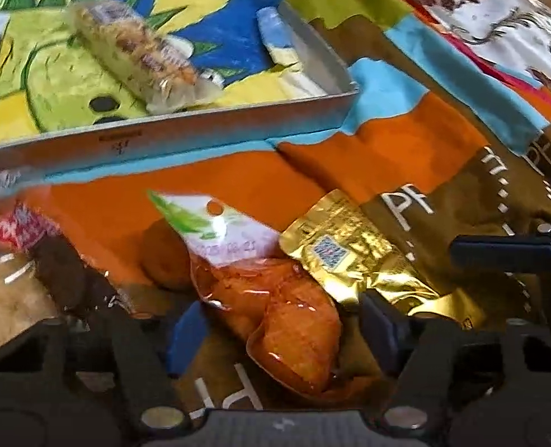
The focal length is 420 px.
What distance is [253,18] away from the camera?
1.097ft

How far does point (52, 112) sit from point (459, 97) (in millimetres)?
325

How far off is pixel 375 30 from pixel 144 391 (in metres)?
0.369

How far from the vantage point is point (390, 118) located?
0.926ft

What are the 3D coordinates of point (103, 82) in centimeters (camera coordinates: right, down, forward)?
(-11.6, -9.2, 24.9)

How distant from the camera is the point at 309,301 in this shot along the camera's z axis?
0.149 metres

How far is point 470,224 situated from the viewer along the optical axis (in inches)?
8.71

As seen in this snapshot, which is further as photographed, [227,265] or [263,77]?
[263,77]

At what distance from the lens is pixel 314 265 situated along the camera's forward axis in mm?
160

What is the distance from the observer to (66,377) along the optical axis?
0.069 m

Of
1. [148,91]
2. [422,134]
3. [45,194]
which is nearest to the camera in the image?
[45,194]

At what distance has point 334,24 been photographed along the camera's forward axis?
1.168 ft

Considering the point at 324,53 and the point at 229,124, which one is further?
the point at 324,53

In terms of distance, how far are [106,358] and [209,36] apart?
292 millimetres

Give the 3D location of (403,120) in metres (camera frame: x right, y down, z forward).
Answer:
(0.092, -0.073, 0.284)

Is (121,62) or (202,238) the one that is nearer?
(202,238)

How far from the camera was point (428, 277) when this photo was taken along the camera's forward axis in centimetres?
19.0

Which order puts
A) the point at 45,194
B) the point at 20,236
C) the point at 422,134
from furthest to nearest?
the point at 422,134, the point at 45,194, the point at 20,236

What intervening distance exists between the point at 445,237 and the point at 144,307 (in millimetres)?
151

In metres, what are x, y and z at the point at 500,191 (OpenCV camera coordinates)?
(0.134, -0.018, 0.222)

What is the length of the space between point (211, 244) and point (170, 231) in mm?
31

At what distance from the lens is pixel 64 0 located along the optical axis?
0.942 feet

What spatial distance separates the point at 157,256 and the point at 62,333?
0.273 ft
